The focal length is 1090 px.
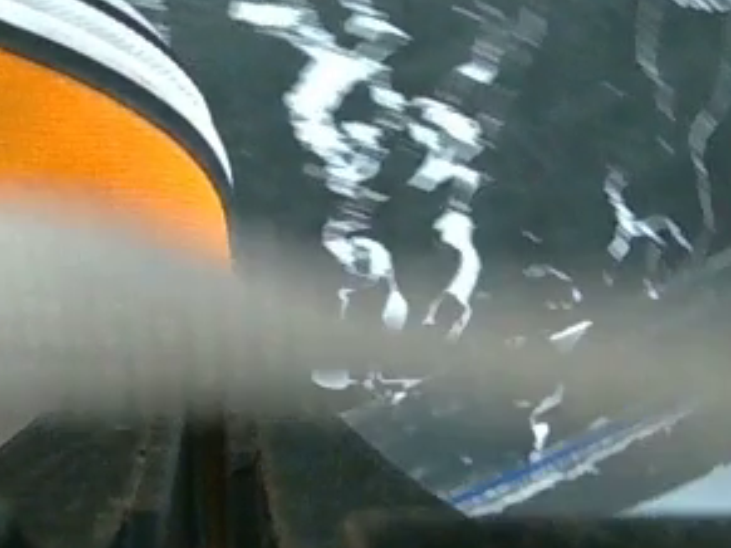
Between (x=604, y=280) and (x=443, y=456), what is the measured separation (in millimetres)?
71

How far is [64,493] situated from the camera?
8.0 cm

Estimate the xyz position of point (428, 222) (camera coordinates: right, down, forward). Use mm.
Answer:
(13, -11, 236)

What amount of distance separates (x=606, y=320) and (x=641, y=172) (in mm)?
55

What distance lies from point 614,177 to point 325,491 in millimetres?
182

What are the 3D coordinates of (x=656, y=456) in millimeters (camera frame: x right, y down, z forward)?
(91, 57, 368)

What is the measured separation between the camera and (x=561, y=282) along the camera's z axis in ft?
0.90

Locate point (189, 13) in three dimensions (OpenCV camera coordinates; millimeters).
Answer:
(-29, -42, 171)

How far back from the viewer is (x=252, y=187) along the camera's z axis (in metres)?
0.21

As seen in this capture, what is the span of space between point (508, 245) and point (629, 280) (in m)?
0.05

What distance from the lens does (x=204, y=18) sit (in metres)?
0.17

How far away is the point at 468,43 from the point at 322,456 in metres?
0.13

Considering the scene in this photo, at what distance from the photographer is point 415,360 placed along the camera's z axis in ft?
0.90

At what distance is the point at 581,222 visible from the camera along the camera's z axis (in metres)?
0.26

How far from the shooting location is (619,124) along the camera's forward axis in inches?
9.38

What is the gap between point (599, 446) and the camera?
1.143ft

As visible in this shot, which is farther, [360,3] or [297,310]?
[297,310]

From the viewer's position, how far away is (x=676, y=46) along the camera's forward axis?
22.7 cm

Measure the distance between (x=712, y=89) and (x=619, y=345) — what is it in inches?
3.48
